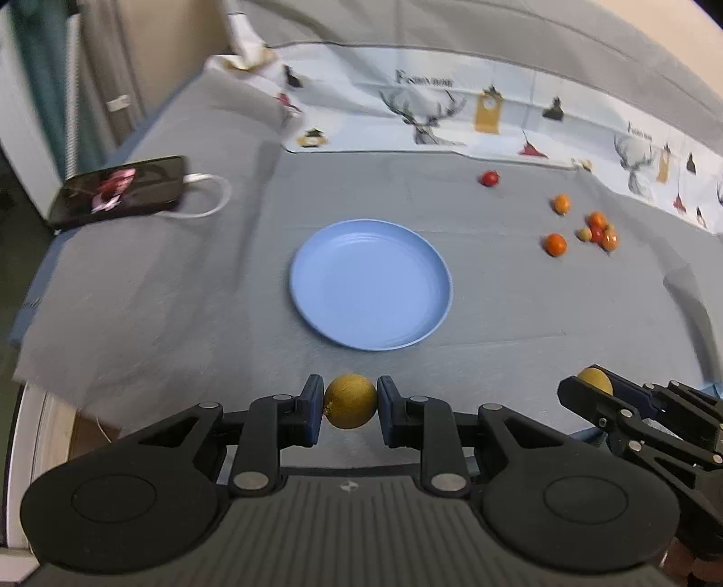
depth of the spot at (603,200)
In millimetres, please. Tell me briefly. In this image, the depth of the spot at (603,200) is roughly 555 millimetres.
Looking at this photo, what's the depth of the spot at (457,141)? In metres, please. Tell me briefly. In camera coordinates, the spot at (457,141) has a depth of 0.63 metres.
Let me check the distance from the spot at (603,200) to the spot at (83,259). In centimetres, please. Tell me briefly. The real-world distance between the spot at (603,200) and the spot at (83,259) is approximately 87 centimetres.
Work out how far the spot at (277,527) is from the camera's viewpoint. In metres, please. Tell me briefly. The camera sees the spot at (277,527) at a depth of 0.05 metres.
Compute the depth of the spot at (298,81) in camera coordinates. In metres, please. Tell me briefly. Along the camera's viewing axis, the spot at (298,81) is 0.56 metres out.
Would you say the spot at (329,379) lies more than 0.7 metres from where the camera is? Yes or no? no
